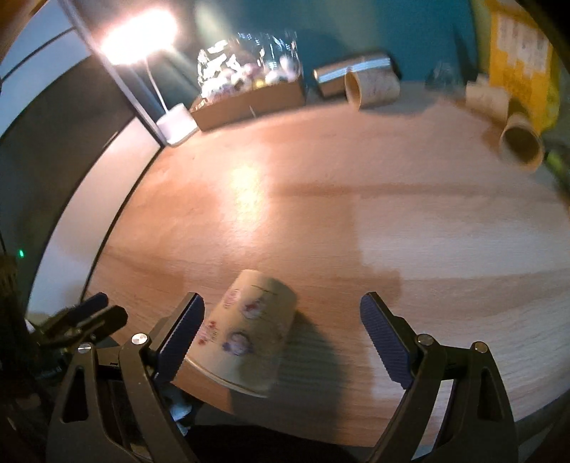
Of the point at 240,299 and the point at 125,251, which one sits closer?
the point at 240,299

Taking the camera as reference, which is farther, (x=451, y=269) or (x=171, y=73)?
(x=171, y=73)

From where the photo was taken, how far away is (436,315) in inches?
5.62

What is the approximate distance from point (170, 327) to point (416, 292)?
18.2 cm

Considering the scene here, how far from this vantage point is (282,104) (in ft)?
1.26

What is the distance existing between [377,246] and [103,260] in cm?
49.1

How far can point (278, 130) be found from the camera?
357 millimetres

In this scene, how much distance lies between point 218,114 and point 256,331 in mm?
445

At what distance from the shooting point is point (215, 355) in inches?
4.72

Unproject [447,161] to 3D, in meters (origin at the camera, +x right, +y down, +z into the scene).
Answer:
(0.210, -0.093, 0.213)

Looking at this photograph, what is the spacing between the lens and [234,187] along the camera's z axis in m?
0.31

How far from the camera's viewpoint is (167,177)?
40.3cm

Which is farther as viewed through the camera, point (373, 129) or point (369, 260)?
point (373, 129)

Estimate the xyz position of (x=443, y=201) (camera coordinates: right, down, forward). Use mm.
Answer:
(172, -35, 191)

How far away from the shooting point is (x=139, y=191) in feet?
1.40

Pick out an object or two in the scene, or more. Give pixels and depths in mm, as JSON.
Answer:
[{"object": "cup", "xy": [249, 331], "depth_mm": 132}]

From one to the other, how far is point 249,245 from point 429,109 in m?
0.37

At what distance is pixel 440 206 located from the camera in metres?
0.19
